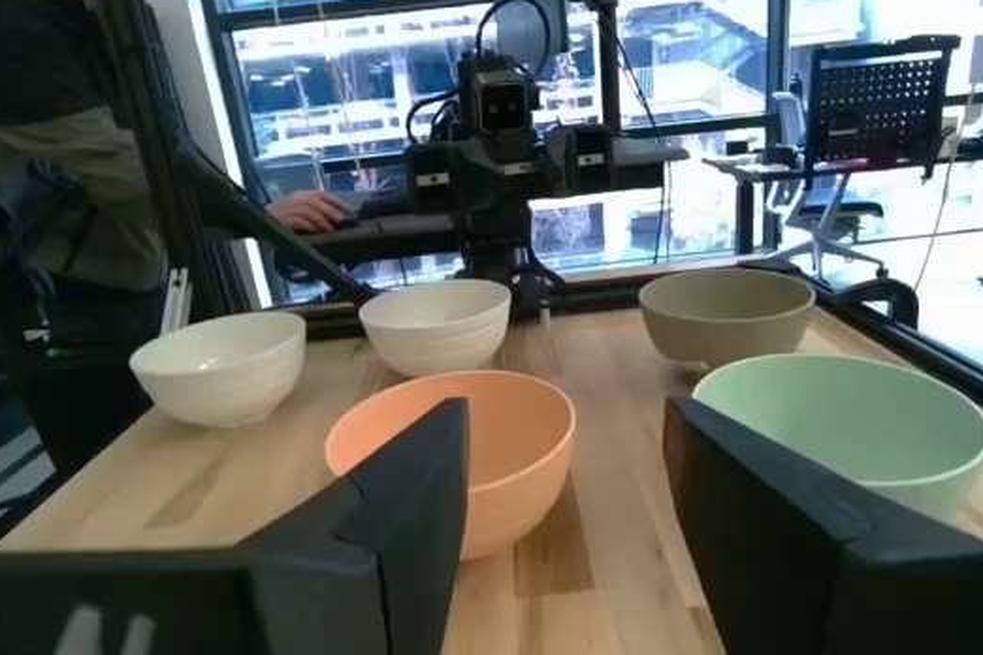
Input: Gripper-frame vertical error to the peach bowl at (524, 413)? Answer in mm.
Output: down by 151 millimeters
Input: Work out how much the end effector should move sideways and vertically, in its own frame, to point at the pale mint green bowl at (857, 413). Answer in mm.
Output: right by 207 millimeters / down by 139 millimeters
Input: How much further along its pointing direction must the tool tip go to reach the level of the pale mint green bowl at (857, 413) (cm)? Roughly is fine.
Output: about 25 centimeters
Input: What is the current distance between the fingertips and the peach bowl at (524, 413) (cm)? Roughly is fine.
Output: about 31 centimeters
